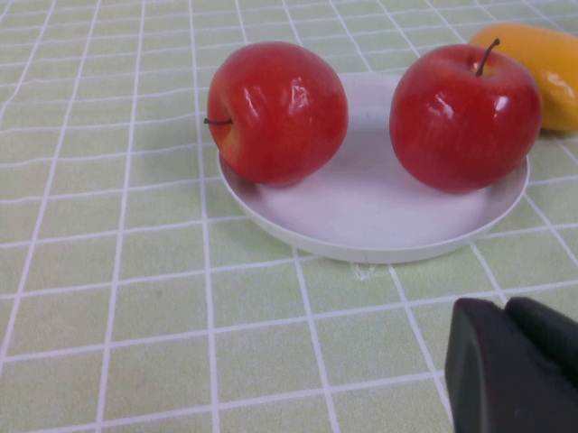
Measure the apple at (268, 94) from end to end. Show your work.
True span ≈ 7.9 cm
Edge pixels: (244, 46), (309, 174)
Span in pixels = √((309 − 244)² + (174 − 46)²) = 144 px
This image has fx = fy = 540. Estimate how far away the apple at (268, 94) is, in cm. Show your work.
Distance = focal length × true span ÷ span in pixels = 540 × 7.9 ÷ 144 = 29.6 cm
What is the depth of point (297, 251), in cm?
29.9
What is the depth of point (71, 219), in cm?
32.4
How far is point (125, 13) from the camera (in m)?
0.549
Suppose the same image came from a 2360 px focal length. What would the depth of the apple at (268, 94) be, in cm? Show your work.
Distance = focal length × true span ÷ span in pixels = 2360 × 7.9 ÷ 144 = 129.5 cm
